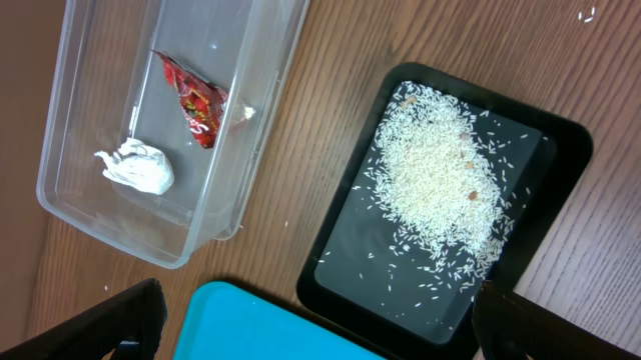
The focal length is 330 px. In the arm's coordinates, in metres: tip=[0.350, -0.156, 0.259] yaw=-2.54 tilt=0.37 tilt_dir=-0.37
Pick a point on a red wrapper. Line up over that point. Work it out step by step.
Red wrapper: at (203, 96)
Where the gripper would land: (371, 181)
Error right in the image ≈ -0.176 m
Error up in the image ≈ 0.089 m
Image right, in the arm's axes = (cos(yaw), sin(yaw)) = (cos(-2.54), sin(-2.54)) = (-0.824, -0.566)
Image up, in the arm's axes = (-sin(yaw), cos(yaw)) = (0.566, -0.824)
Move = error right × image right + error up × image up = -0.176 × (-0.824, -0.566) + 0.089 × (0.566, -0.824) = (0.195, 0.026) m
Target = tip + move = (0.350, -0.156) + (0.195, 0.026) = (0.545, -0.130) m
Distance to move = √(0.195² + 0.026²) = 0.197 m
Already lined up (within 0.02 m)? 0.197 ≥ 0.02, so no
